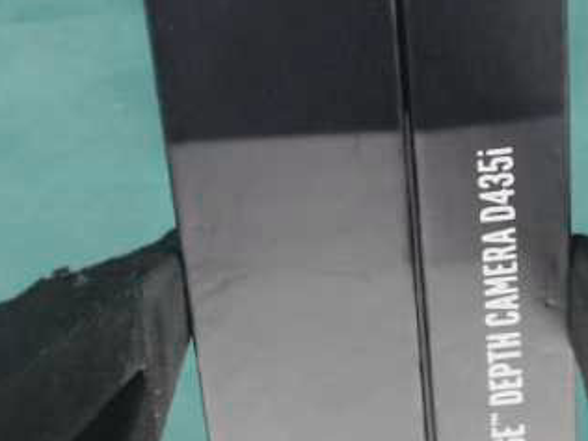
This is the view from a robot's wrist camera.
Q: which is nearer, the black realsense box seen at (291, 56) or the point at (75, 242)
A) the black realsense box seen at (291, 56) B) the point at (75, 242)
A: A)
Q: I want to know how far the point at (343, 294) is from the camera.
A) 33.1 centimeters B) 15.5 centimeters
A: B)
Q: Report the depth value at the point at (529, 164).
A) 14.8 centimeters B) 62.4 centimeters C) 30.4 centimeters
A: A)
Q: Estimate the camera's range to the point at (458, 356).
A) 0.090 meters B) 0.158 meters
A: B)
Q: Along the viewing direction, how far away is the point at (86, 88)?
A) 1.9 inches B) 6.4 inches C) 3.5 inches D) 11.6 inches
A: D)
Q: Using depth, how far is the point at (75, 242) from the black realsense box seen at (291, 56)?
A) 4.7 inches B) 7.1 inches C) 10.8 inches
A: B)
